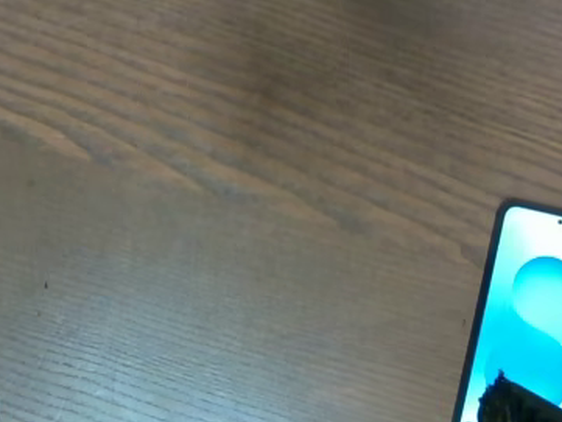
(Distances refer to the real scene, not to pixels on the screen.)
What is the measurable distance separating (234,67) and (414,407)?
9.59 inches

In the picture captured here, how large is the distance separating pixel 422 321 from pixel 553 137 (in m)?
0.15

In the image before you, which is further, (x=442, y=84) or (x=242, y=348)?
(x=442, y=84)

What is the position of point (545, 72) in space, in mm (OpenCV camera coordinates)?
(172, -90, 346)

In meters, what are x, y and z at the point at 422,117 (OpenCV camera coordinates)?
(0.090, -0.060, 0.334)

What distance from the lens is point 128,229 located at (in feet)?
1.01

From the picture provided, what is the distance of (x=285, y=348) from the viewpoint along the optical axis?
1.035 feet

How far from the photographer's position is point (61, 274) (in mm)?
302

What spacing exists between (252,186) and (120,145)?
0.09m

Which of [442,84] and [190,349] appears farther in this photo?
[442,84]

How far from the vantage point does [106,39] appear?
313 millimetres

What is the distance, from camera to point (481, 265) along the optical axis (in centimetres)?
33.3

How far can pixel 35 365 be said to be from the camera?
297mm

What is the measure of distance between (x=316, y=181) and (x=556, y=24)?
0.19m

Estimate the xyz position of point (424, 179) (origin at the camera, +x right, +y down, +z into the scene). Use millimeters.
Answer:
(90, -20, 332)

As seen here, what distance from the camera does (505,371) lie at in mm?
323

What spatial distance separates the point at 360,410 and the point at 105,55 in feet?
0.90

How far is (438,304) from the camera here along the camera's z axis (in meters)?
0.33

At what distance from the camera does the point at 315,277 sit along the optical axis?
32.0cm

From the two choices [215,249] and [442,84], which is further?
[442,84]

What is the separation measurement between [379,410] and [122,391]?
0.530ft
